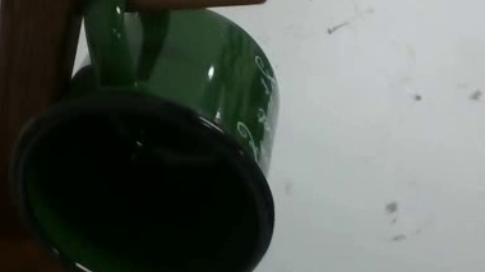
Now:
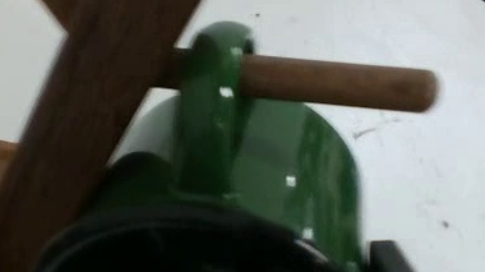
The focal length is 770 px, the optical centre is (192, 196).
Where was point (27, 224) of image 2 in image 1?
[13, 129]
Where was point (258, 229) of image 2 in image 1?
[154, 103]
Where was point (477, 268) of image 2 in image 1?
[448, 132]
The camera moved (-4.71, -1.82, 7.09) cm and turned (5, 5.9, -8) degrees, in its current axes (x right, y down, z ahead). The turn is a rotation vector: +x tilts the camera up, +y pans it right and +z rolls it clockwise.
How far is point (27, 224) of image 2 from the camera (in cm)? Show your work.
Same point in image 1: (13, 129)
Lens distortion: small
With the camera's turn undone = (13, 129) rotated by (-5, -5.9, 8) degrees = (-65, 165)
Parallax in x = -65 - 27 = -92 px
Pixels from centre = -65 - 192 = -257 px
Depth = (focal length * move right - pixels from centre * move ahead) / parallax = (770 * (-4.71) - (-257) * 7.09) / (-92) = (-3626.7 - (-1822.13)) / (-92) = -1804.57 / (-92) = 19.6 cm
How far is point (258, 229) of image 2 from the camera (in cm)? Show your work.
Same point in image 1: (154, 103)
Lens distortion: small
With the camera's turn undone = (154, 103) rotated by (-5, -5.9, 8) degrees = (83, 160)
Parallax in x = 83 - 258 = -175 px
Pixels from centre = 83 - 192 = -109 px
Depth = (focal length * move right - pixels from centre * move ahead) / parallax = (770 * (-4.71) - (-109) * 7.09) / (-175) = (-3626.7 - (-772.81)) / (-175) = -2853.89 / (-175) = 16.3 cm
